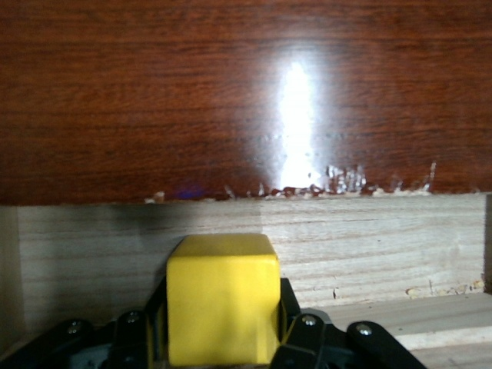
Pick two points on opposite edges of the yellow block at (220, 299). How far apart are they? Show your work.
True span ~ 4.8 cm
Endpoints: (168, 300), (279, 298)
Span in pixels = sqrt((279 - 168)**2 + (300 - 298)**2) = 111 px
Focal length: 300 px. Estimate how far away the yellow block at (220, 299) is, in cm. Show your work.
Distance from the camera = focal length * true span / span in pixels = 300 * 4.8 / 111 = 13.0 cm
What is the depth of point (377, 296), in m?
0.20
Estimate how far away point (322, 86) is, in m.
0.10
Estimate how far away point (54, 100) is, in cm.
8.7
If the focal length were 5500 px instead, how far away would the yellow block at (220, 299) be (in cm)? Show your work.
Distance from the camera = focal length * true span / span in pixels = 5500 * 4.8 / 111 = 237.8 cm
